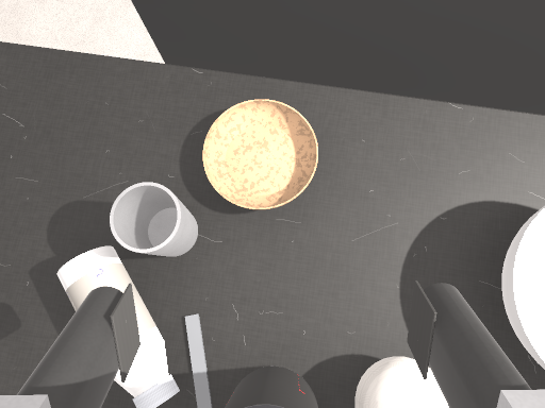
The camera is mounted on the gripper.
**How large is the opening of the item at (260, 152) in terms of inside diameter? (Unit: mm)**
89

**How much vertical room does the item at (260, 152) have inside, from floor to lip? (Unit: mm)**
17

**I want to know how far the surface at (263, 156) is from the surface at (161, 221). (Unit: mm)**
98

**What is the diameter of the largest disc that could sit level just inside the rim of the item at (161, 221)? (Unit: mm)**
43

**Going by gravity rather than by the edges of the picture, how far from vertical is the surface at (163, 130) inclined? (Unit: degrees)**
90

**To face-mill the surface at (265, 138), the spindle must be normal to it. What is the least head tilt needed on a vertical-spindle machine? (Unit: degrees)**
0

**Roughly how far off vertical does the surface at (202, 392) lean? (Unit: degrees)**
89

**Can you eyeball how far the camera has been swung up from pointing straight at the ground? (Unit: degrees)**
12

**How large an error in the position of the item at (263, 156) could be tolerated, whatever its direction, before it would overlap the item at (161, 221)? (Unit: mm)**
26

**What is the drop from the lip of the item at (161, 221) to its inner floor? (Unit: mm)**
62

